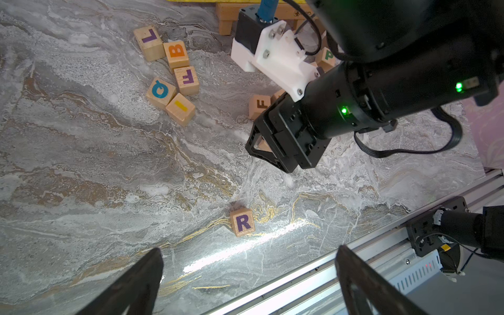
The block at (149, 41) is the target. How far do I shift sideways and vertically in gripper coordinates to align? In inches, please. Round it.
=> left 6 / up 4
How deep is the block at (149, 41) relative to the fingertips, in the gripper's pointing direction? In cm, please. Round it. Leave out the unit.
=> 23
